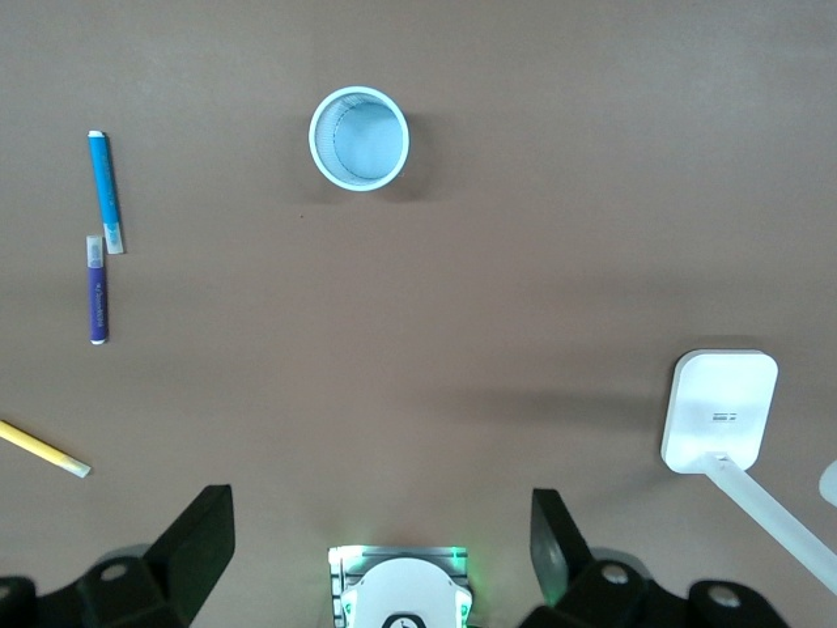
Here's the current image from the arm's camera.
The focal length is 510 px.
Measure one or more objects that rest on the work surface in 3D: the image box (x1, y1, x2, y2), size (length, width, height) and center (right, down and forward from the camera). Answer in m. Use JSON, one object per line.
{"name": "light blue cup", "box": [309, 86, 409, 191], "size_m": [0.091, 0.087, 0.083], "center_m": [-0.055, -0.172, 0.506]}

